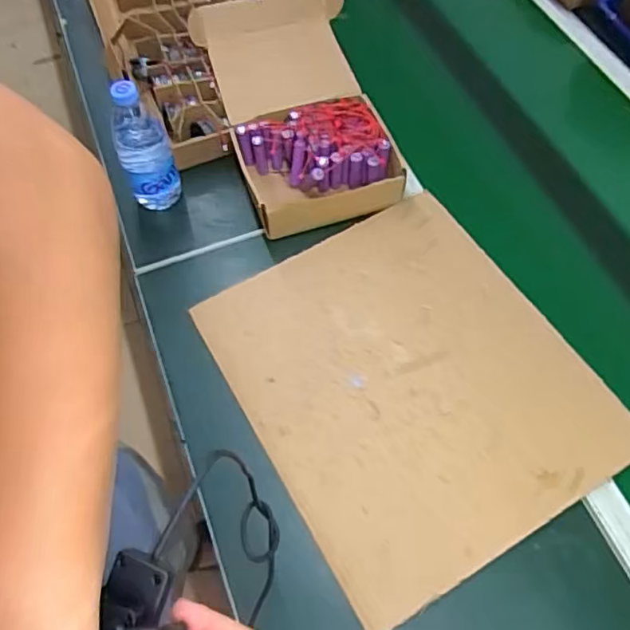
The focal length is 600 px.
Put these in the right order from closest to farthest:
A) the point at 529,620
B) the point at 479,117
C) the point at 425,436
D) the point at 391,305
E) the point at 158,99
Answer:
1. the point at 529,620
2. the point at 425,436
3. the point at 391,305
4. the point at 158,99
5. the point at 479,117

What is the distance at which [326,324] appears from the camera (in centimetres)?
79.1

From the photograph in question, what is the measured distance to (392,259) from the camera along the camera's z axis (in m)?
0.850

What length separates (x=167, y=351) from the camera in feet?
2.595

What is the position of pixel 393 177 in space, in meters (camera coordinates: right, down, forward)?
(0.110, -0.192, 0.840)

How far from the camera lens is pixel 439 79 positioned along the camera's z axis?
1487 millimetres

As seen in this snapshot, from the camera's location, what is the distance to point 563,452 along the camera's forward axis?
693mm

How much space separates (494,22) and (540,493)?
1.234 meters

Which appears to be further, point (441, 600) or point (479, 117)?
point (479, 117)

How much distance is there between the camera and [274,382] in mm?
751

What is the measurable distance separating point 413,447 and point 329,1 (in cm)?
69.6

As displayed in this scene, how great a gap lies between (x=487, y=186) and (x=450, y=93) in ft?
0.799

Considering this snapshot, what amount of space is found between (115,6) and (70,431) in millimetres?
926

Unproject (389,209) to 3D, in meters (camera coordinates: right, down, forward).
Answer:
(0.109, -0.154, 0.878)

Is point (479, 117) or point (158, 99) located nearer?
point (158, 99)

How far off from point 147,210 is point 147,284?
0.415ft

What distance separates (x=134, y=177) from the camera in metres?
0.833

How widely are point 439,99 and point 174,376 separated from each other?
1.100 m

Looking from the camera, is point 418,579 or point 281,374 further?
point 281,374

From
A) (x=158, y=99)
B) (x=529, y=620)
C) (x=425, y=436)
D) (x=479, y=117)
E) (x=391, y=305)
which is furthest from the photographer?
(x=479, y=117)

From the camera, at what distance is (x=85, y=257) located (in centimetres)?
27.8

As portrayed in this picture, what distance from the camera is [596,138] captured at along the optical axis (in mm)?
1370

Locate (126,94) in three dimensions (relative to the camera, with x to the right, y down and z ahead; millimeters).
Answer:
(-226, -264, 723)
